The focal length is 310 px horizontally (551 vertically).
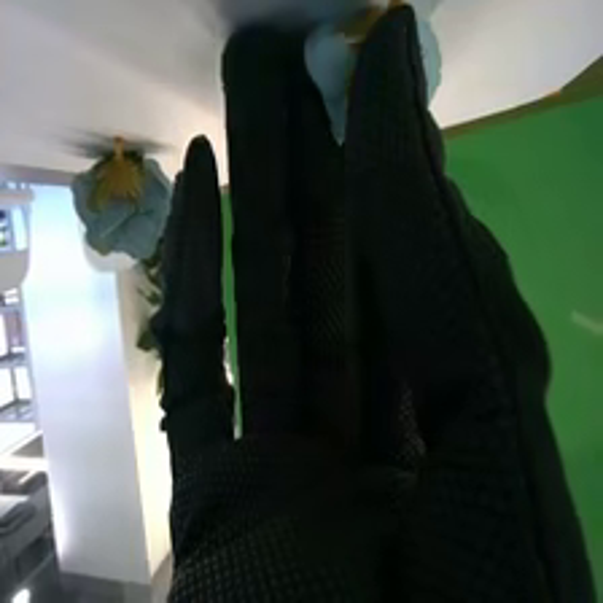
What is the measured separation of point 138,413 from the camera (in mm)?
2663

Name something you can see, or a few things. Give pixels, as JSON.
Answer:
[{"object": "pale blue flower", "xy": [327, 74]}]

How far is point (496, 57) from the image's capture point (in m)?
0.146

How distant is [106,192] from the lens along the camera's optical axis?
0.497 feet

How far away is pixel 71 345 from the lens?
2591 millimetres

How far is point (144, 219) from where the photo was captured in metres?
0.159

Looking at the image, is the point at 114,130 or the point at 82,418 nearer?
the point at 114,130

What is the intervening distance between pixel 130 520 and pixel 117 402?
0.613 meters

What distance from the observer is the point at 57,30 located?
0.264 ft

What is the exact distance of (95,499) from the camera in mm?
2688

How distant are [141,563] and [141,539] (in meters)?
0.131

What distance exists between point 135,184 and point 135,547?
10.354ft

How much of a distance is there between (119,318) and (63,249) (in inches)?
23.08

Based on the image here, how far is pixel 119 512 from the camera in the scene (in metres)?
2.669

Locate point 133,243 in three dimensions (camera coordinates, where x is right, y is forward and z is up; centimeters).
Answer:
(-9.0, 15.9, 1.6)

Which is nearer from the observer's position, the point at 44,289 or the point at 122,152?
the point at 122,152

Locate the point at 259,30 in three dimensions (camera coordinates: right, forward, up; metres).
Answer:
(-0.013, 0.092, 0.046)
